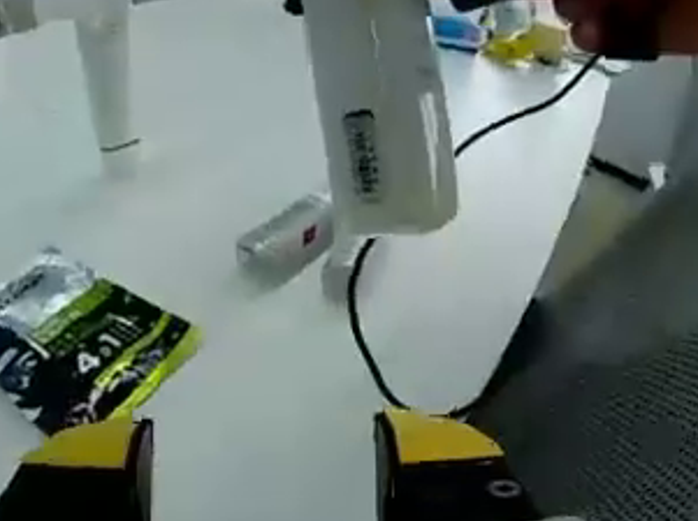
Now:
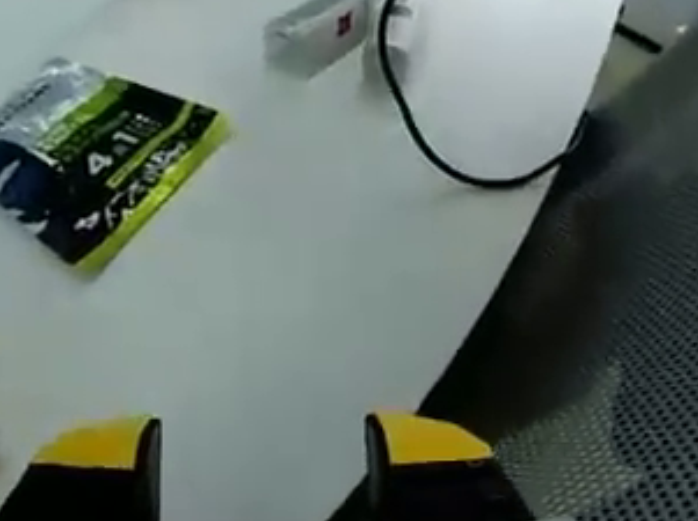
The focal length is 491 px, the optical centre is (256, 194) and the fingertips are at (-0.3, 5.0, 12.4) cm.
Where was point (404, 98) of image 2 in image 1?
[359, 309]
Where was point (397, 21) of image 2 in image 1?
[356, 236]
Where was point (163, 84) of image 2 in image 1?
[144, 291]
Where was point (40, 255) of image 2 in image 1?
[35, 438]
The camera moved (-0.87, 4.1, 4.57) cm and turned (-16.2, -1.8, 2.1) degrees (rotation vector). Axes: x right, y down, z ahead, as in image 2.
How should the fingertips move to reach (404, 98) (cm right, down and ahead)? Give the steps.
Match in image 1: (359, 309)
Lens distortion: too large to triangulate
Depth: about 28.5 cm
Right of the camera: about 9.0 cm
Down from the camera: about -5.8 cm
Offset = (right, down, depth) - fingertips = (9.0, -5.8, 28.5) - (-0.3, 5.0, 12.4) = (9.3, -10.8, 16.1) cm
Between the fingers? no
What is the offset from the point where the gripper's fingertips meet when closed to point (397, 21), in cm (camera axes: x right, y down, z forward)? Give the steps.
Match in image 1: (356, 236)
Lens distortion: too large to triangulate
Depth: about 29.6 cm
Right of the camera: about 9.2 cm
Down from the camera: about -11.2 cm
Offset = (right, down, depth) - fingertips = (9.2, -11.2, 29.6) - (-0.3, 5.0, 12.4) = (9.5, -16.2, 17.2) cm
Between the fingers? no
